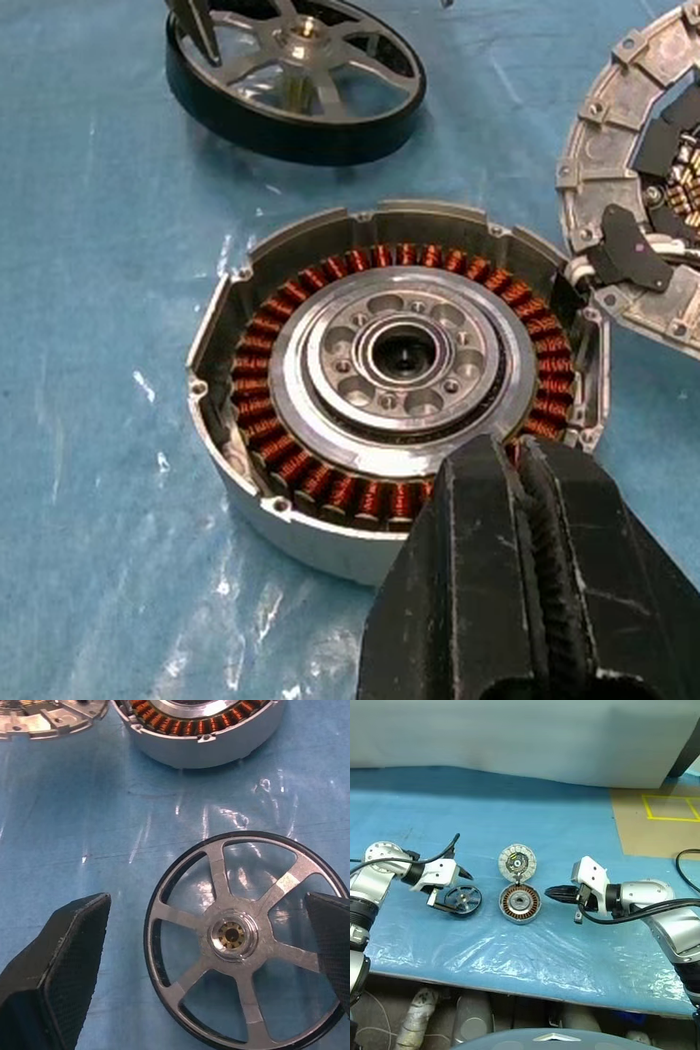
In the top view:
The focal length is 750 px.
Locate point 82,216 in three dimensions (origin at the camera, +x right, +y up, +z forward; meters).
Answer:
(-0.084, 0.042, 0.247)

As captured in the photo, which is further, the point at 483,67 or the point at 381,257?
the point at 483,67

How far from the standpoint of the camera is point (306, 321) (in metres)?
0.177

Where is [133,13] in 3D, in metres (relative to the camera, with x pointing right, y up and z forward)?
(-0.089, 0.138, 0.323)

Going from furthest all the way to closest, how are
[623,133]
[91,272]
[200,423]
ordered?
[91,272] → [623,133] → [200,423]

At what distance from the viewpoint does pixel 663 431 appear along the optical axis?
0.184 metres

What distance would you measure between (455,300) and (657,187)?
0.185ft

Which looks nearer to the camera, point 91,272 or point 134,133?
point 91,272

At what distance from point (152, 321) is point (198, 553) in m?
0.073

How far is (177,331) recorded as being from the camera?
0.215 meters

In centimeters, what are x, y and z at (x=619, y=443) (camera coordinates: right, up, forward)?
(6.9, -2.4, 18.3)

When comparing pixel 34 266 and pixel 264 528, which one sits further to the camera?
pixel 34 266

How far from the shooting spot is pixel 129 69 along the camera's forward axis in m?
0.298

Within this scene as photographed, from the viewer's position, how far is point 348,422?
15.7 cm

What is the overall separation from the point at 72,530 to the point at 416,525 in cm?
12.6

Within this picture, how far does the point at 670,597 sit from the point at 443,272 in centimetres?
12.8

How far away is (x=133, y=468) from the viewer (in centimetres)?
18.9

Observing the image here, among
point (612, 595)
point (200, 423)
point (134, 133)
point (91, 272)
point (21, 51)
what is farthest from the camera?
point (21, 51)

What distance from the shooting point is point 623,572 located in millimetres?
65

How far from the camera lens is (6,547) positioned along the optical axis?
0.178m

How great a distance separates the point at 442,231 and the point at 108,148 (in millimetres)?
135

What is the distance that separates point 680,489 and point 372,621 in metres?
0.133

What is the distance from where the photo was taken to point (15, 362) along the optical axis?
0.695 feet
